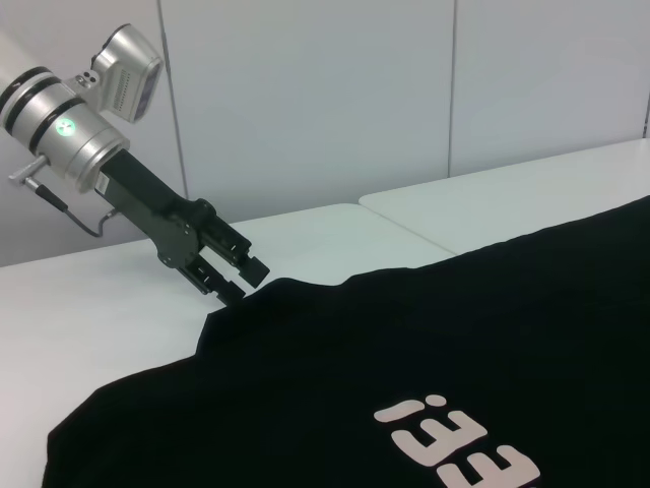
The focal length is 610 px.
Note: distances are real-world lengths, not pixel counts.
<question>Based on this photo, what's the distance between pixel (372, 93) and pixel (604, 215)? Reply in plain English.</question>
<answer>About 0.337 meters.</answer>
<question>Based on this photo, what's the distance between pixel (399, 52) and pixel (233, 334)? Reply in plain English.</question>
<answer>About 0.511 meters.</answer>
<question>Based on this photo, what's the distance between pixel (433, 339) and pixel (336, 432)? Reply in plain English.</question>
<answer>About 0.133 meters.</answer>
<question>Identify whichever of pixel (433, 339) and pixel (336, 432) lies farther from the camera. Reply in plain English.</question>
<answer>That would be pixel (433, 339).</answer>
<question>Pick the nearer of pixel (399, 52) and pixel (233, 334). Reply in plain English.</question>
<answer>Pretty sure it's pixel (233, 334).</answer>
